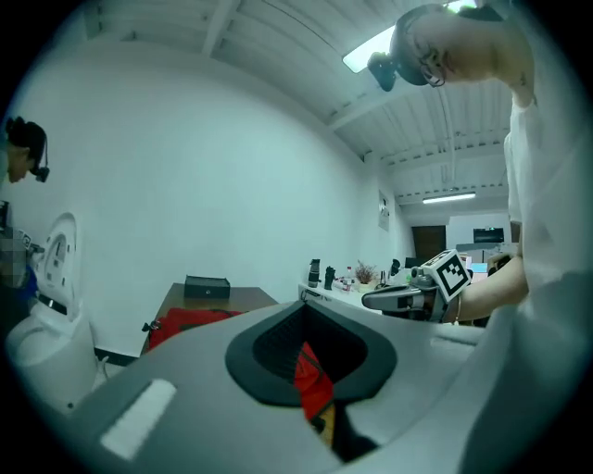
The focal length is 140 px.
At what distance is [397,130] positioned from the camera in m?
1.433

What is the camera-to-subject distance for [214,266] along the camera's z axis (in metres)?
0.816

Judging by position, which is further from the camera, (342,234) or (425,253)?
(425,253)

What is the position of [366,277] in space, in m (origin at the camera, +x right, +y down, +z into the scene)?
(0.583, 0.359, 1.115)

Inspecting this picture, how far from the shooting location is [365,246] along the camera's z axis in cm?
174.9

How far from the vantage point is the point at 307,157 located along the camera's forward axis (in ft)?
4.281

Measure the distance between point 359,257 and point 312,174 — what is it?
3.980 ft

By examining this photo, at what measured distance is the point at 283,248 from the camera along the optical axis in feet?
3.703

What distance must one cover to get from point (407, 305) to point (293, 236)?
1.035 metres

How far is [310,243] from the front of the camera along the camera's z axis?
4.270 ft

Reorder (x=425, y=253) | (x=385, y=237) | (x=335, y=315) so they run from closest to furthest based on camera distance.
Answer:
(x=335, y=315) → (x=385, y=237) → (x=425, y=253)

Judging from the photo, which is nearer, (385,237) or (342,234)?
(342,234)

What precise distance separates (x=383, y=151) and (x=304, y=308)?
2701 millimetres

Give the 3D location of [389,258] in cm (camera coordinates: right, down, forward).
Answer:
(150.0, 38.0, 206.6)

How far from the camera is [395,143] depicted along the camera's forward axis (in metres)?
1.674

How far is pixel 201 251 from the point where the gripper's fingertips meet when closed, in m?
0.907

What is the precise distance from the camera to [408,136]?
145.2 centimetres

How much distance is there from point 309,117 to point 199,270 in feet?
6.299

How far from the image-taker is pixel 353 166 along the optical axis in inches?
73.00

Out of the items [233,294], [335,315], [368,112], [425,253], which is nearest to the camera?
[335,315]

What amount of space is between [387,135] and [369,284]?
205.8cm

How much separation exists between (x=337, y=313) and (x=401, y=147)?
2697 mm

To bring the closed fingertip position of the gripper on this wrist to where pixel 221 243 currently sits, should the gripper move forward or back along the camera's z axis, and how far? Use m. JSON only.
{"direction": "forward", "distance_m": 0.741}

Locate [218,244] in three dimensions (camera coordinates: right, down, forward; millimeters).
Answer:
(-525, 59, 836)

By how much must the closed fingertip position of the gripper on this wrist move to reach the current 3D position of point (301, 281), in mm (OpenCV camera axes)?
(16, 364, 1118)

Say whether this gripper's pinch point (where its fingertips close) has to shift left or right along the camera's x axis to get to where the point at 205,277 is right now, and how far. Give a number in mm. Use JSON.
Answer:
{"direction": "left", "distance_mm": 571}

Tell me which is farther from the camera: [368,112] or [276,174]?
[368,112]
